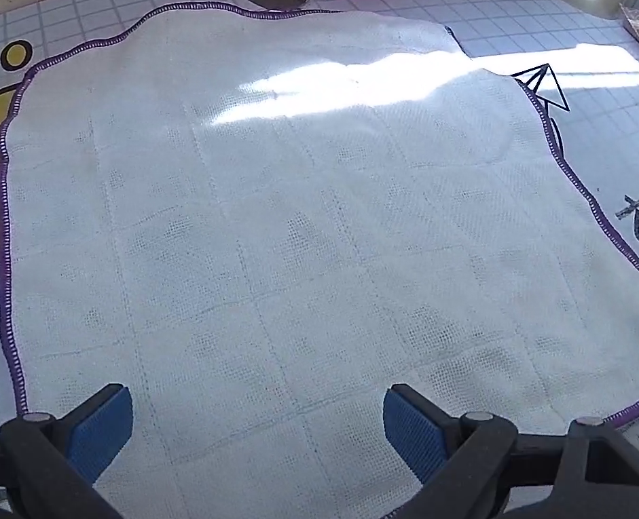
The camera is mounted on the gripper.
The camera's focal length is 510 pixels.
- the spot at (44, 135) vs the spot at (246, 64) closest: spot at (44, 135)
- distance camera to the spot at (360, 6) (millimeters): 313
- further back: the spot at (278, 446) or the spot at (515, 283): spot at (515, 283)
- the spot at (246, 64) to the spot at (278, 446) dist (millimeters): 200
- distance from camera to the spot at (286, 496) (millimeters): 156
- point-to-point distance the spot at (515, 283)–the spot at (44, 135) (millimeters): 233
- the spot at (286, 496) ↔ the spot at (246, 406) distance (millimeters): 35
